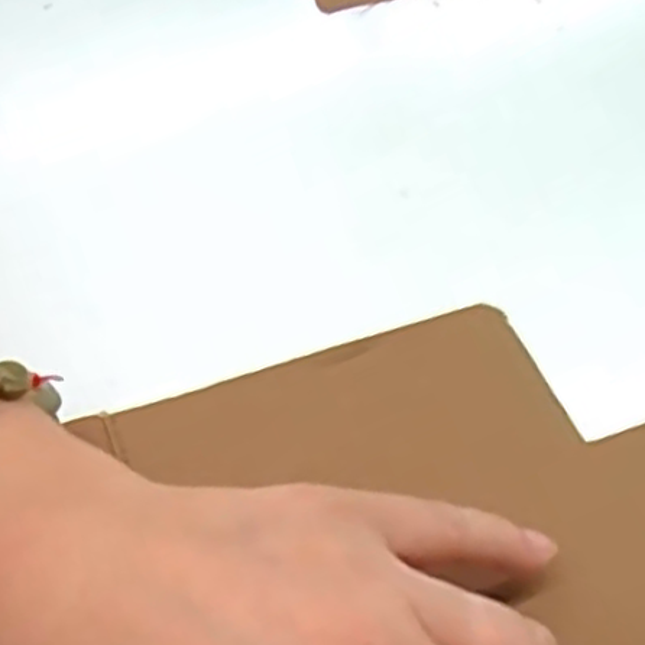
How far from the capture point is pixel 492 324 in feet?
1.014

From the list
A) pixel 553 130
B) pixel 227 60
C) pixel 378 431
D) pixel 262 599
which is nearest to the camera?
pixel 262 599

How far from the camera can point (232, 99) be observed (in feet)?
1.398

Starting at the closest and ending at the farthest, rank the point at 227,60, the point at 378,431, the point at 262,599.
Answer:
the point at 262,599 → the point at 378,431 → the point at 227,60

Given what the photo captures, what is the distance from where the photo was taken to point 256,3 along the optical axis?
39.7 centimetres

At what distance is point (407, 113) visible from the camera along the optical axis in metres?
0.438

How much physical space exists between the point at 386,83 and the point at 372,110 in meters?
0.016

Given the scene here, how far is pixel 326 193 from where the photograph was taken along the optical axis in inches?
18.30

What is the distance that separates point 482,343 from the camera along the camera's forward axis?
0.305 meters

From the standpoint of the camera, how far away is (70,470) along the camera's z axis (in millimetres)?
218

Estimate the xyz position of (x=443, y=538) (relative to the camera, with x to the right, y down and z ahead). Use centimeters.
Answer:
(2.9, 5.3, 23.7)

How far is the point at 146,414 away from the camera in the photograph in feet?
0.920

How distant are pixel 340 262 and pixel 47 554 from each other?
308 mm

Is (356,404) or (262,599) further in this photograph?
(356,404)

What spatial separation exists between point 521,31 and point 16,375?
0.953 feet

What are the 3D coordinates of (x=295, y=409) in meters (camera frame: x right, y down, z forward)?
(-0.009, 0.027, 0.289)

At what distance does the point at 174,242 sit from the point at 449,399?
0.741ft

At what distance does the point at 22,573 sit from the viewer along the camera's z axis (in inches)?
7.79

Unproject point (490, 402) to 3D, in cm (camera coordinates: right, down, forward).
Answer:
(5.2, 2.4, 29.9)

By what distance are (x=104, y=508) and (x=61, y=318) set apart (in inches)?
11.48

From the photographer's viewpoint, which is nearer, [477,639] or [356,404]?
[477,639]

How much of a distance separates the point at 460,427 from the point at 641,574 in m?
0.064

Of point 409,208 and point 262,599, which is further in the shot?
point 409,208
